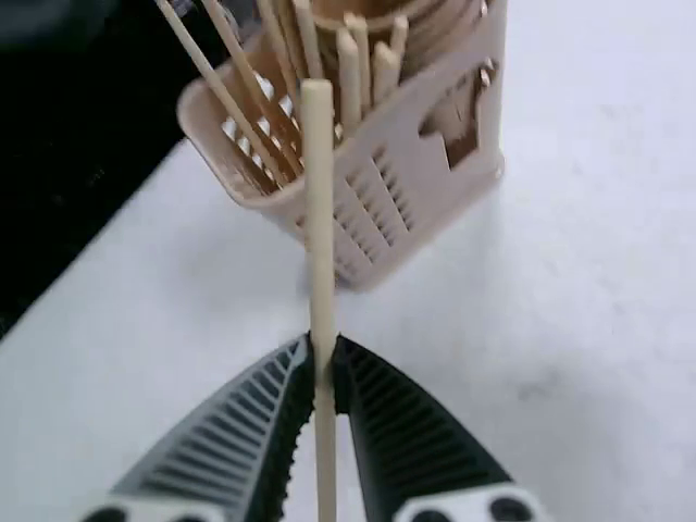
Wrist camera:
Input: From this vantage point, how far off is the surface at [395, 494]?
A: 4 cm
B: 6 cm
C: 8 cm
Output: C
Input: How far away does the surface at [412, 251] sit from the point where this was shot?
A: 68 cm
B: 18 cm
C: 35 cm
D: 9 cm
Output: C
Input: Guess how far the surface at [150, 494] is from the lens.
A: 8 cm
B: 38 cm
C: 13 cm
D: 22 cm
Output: A
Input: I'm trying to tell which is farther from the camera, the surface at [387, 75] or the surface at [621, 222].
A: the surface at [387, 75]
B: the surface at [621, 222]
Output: B
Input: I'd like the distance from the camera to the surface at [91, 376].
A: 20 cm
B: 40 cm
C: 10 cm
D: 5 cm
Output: B
